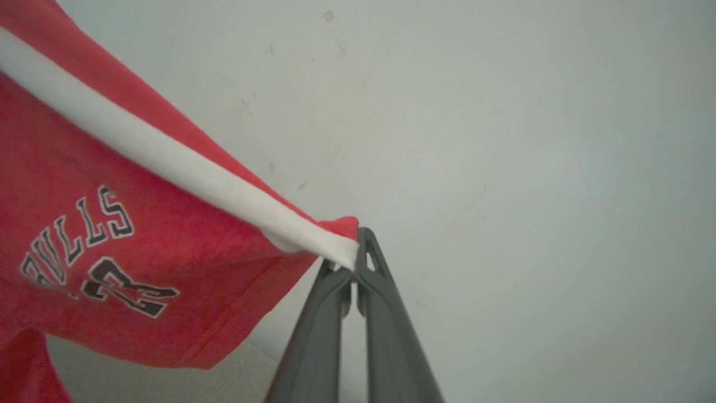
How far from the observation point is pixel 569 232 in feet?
1.271

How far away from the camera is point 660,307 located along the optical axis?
0.373 m

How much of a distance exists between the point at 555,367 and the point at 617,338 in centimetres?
9.7

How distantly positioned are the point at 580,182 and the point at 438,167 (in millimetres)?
191

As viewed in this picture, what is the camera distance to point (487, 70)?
381 mm

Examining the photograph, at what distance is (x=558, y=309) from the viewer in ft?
1.349

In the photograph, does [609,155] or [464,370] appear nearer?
[609,155]

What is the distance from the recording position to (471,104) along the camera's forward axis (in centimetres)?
39.0

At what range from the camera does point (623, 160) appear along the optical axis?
363mm

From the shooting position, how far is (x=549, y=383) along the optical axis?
1.429 feet

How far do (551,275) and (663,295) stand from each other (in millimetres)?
149

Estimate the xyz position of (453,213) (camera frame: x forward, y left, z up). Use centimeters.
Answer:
(42.7, -14.6, 1.5)

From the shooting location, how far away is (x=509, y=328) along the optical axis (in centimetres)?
43.7

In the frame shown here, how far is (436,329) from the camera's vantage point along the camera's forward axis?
0.472 meters

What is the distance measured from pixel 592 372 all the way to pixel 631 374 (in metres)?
0.055

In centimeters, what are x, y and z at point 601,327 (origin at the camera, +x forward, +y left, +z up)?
(39.9, -36.0, -15.4)

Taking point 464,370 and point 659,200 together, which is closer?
point 659,200

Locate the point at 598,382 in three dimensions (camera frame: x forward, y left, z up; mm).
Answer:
(415, -374, -249)

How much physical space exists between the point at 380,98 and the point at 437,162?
0.428 feet

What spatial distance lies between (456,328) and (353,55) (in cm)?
46.6
